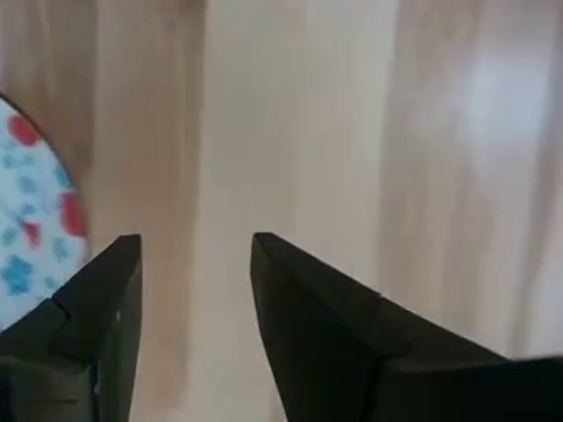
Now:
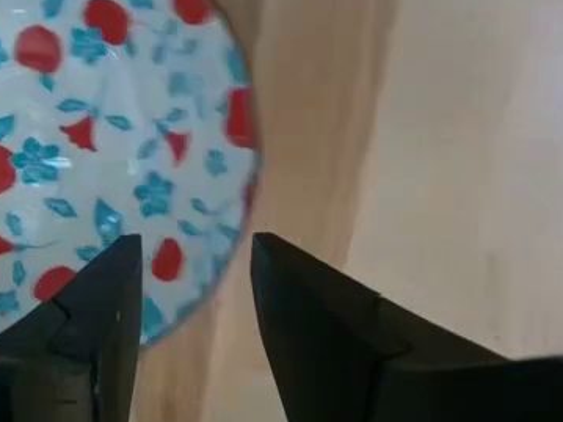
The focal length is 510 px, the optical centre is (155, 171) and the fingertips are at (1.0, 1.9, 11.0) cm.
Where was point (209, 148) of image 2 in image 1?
[54, 236]
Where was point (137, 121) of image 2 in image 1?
out of view
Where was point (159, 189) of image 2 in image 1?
[20, 270]
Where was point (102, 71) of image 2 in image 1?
out of view
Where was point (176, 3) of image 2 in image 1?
[13, 131]
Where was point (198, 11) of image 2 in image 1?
[30, 138]
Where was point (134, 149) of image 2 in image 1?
out of view
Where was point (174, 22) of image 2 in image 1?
[14, 143]
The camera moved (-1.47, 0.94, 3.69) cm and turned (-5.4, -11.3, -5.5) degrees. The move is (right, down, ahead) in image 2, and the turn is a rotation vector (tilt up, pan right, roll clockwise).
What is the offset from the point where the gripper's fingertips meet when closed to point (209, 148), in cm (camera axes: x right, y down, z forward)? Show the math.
Same point in image 1: (54, 236)
Lens distortion: small
Corrected for the turn = (54, 236) rotated by (5.4, 11.3, 5.5) degrees = (153, 182)
Disparity in x = 153 - 209 = -56 px
Pixels from centre = 153 - 155 = -2 px
Depth = (focal length * move right - pixels from centre * move ahead) / disparity = (510 * (-1.47) - (-2) * 3.69) / (-56) = (-749.7 - (-7.38)) / (-56) = -742.32 / (-56) = 13.3 cm
Right of the camera = (x - centre x) * depth / focal length = (209 - 155) * 13.3 / 510 = 1.4 cm
Down from the camera = (y - centre y) * depth / focal length = (148 - 171) * 13.3 / 510 = -0.6 cm
From the fingertips = (right, down, depth) - fingertips = (1.4, -0.6, 13.3) - (1.0, 1.9, 11.0) = (0.4, -2.5, 2.3) cm
Between the fingers? no
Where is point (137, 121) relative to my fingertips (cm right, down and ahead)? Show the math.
Same point in image 1: out of view, so can't triangulate
Depth ≈ 15.5 cm
Right of the camera = (x - centre x) * depth / focal length = (137 - 155) * 15.5 / 510 = -0.5 cm
Down from the camera = (y - centre y) * depth / focal length = (121 - 171) * 15.5 / 510 = -1.5 cm
From the fingertips = (right, down, depth) - fingertips = (-0.5, -1.5, 15.5) - (1.0, 1.9, 11.0) = (-1.5, -3.4, 4.5) cm
Between the fingers? no
